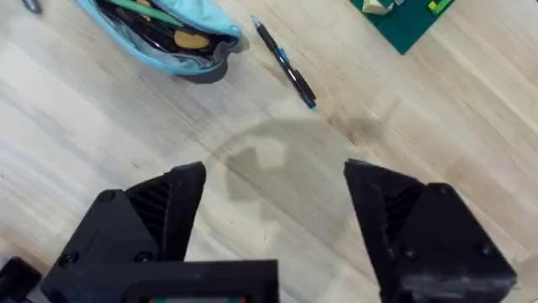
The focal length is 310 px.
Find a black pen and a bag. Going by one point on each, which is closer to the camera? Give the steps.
Black pen: at (301, 87), depth ≈ 40.9 cm
Bag: at (200, 66), depth ≈ 35.2 cm
Compare the depths: 35.2 < 40.9
Closer: bag
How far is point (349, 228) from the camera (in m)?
0.439
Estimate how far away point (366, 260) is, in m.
0.444
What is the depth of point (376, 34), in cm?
41.7
